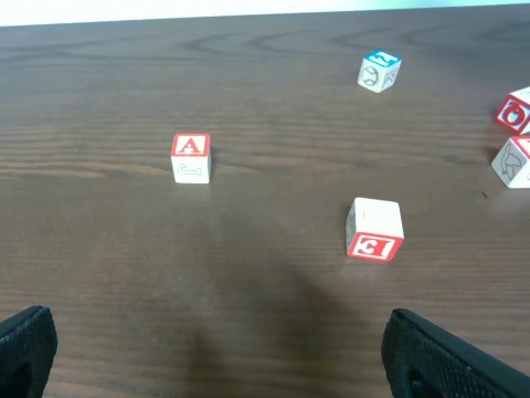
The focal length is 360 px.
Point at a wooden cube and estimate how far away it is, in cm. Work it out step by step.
Location: (373, 221)
Edge pixels: (371, 259), (378, 200)
Apparent size = sqrt((378 - 371)^2 + (259 - 200)^2) = 59 px
Real size: about 4.1 cm
Depth = focal length * real size / apparent size = 360 * 4.1 / 59 = 25.0 cm
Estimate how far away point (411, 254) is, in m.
0.254
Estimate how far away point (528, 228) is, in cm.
26.6
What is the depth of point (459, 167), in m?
0.311
